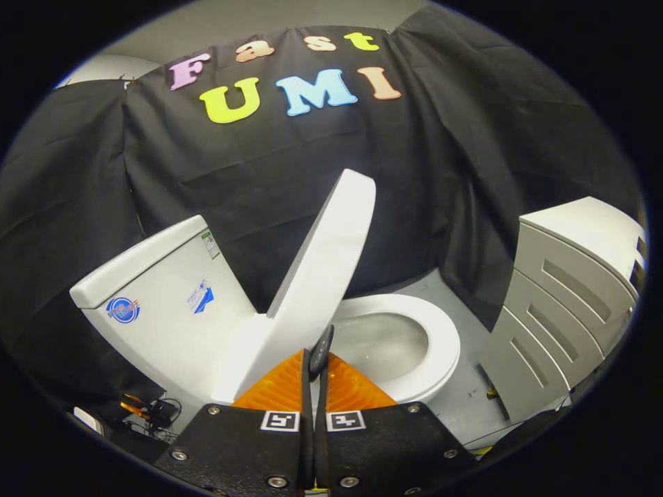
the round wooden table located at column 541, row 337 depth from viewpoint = Not visible.
camera range to the spot at column 391, row 259 = 111.8 centimetres.
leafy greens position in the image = Not found.
toilet tank (x, y) = column 166, row 304
small label pixel = column 209, row 244
the black cloth wall located at column 256, row 172 depth estimate = 89.7 centimetres.
the blue-and-white sticker located at column 202, row 297 distance to camera = 33.3 centimetres.
